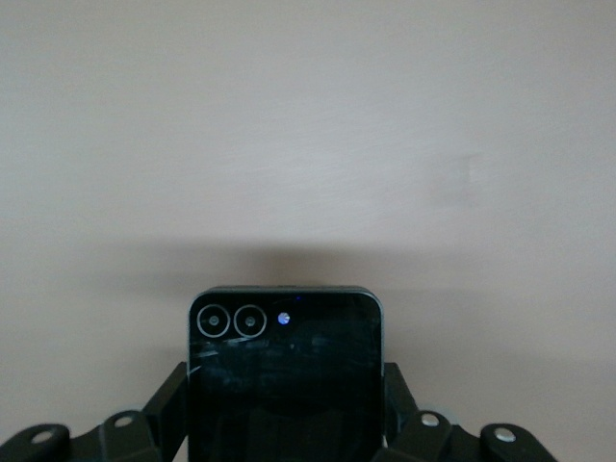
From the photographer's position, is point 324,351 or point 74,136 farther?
point 74,136

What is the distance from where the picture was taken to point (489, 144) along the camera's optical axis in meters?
0.205

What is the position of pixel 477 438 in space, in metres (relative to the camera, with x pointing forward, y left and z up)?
(0.108, -0.049, -0.059)

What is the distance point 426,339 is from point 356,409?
0.295ft

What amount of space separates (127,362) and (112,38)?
0.599ft

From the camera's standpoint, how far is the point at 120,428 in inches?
4.16

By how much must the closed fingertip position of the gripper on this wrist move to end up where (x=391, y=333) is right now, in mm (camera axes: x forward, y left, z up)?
(48, -56, 6)

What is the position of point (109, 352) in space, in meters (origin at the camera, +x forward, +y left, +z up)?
(0.214, 0.117, -0.068)

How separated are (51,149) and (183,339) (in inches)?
5.12

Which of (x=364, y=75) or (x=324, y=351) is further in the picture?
(x=364, y=75)

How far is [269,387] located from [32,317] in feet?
0.540

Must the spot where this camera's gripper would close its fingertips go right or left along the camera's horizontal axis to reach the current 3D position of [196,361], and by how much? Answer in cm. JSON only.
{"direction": "left", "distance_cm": 3.2}

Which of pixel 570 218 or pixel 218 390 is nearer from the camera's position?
pixel 218 390

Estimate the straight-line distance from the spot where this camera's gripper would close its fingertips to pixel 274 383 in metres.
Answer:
0.028

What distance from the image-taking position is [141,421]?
0.364ft

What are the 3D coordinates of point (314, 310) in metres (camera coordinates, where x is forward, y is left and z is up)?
(0.139, -0.001, -0.028)

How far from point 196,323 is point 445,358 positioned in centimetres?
14.6

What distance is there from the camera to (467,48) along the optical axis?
0.202 metres

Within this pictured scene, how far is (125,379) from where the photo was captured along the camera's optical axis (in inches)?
8.48

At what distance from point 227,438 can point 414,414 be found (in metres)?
0.070

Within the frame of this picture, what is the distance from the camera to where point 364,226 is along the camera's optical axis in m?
0.209

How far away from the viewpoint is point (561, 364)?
21.2 centimetres

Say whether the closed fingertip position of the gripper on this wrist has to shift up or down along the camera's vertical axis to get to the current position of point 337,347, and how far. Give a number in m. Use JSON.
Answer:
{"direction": "up", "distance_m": 0.021}

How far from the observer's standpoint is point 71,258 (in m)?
0.211

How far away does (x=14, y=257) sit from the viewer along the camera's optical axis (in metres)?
0.212
